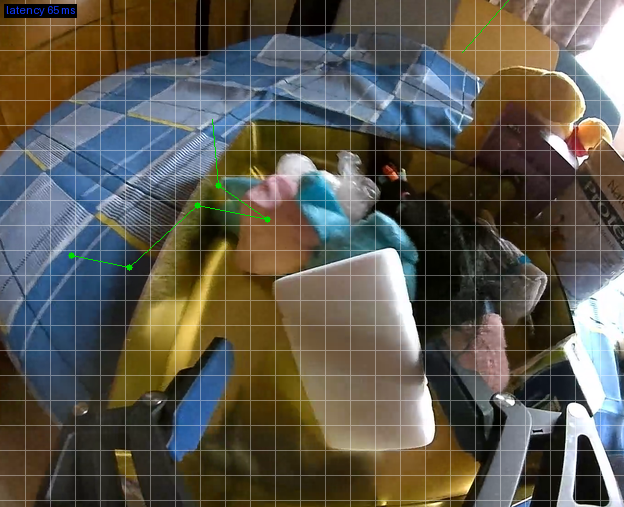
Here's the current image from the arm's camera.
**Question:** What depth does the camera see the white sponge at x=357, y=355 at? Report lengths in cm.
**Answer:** 11.0 cm

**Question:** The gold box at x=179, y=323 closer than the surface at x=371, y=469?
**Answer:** No

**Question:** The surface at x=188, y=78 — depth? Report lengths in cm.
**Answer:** 41.1 cm

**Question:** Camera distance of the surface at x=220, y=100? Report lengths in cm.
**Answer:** 34.9 cm

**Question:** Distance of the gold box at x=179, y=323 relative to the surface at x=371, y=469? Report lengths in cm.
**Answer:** 15.0 cm

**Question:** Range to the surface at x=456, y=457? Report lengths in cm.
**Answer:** 12.8 cm

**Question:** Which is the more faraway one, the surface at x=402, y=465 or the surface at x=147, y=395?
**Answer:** The surface at x=402, y=465

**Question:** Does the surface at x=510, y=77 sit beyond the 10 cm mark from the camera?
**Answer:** Yes

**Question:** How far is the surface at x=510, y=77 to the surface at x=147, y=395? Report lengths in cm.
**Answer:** 43.5 cm

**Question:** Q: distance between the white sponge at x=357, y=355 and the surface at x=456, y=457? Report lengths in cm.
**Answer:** 11.8 cm

